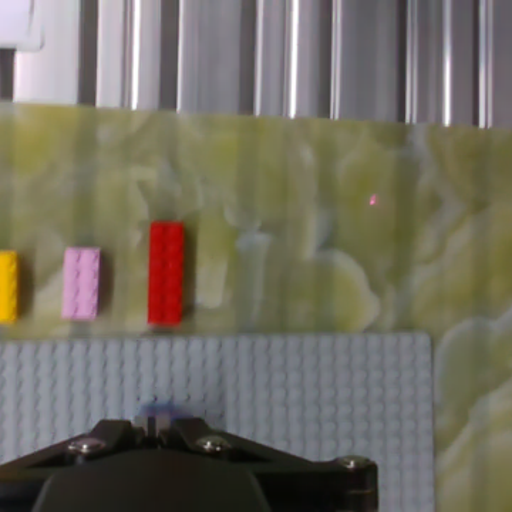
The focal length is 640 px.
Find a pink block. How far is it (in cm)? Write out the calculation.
Location: (83, 285)
Edges: (79, 319), (82, 248)
Apparent size = √((82 − 79)² + (319 − 248)²) = 71 px
Real size ≈ 3.3 cm
Depth = focal length × real size ÷ apparent size = 640 × 3.3 ÷ 71 = 29.7 cm
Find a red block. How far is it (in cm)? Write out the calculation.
Location: (167, 273)
Edges: (164, 325), (167, 221)
Apparent size = √((167 − 164)² + (325 − 221)²) = 104 px
Real size ≈ 4.8 cm
Depth = focal length × real size ÷ apparent size = 640 × 4.8 ÷ 104 = 29.5 cm
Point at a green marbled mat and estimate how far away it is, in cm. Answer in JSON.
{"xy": [302, 214], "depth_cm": 31.4}
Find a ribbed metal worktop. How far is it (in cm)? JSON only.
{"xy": [346, 57], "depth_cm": 32.1}
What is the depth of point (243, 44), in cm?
31.7
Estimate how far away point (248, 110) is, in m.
0.32
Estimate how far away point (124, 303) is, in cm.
30.6
